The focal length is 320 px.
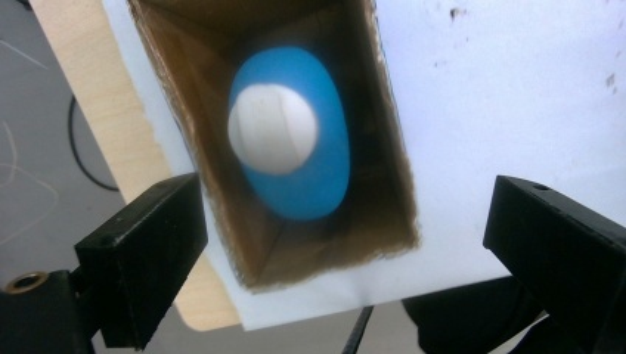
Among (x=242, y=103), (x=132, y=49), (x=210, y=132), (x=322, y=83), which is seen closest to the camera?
(x=242, y=103)

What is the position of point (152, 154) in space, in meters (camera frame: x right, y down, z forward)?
(-0.173, -0.024, 0.348)

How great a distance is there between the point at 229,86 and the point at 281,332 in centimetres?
109.9

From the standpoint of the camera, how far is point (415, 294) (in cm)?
33.9

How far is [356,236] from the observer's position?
7.38 inches

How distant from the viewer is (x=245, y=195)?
0.196m

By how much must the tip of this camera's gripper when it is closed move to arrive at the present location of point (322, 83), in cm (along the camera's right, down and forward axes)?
(-0.6, -4.5, 2.0)

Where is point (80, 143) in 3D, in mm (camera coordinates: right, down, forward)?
(-744, -105, 1021)

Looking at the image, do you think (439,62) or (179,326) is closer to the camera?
(439,62)

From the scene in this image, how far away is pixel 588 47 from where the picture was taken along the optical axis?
0.264m

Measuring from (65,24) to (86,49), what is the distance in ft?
0.101

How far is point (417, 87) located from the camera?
28.8cm

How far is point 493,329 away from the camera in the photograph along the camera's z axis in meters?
0.420

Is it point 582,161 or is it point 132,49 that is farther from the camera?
point 132,49

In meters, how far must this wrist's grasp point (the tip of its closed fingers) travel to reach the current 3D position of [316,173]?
0.027

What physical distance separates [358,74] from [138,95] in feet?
0.732

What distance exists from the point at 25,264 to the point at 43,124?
55.0 centimetres

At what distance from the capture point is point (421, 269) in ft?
1.083

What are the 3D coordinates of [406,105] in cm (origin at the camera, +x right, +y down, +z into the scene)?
(8.7, -6.5, 29.2)

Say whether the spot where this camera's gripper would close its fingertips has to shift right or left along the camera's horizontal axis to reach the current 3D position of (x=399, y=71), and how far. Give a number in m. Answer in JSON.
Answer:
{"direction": "right", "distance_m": 0.068}

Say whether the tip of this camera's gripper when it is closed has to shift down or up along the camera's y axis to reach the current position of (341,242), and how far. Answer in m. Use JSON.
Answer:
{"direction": "down", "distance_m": 0.032}

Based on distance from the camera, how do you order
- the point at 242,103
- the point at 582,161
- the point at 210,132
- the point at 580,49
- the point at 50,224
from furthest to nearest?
the point at 50,224, the point at 582,161, the point at 580,49, the point at 210,132, the point at 242,103

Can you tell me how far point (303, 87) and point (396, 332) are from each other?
1.136 metres

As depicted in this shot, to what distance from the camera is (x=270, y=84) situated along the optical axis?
11.2 centimetres

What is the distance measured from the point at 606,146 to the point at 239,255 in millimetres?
326

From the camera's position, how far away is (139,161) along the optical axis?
35.2cm

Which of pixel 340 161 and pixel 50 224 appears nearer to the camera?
pixel 340 161
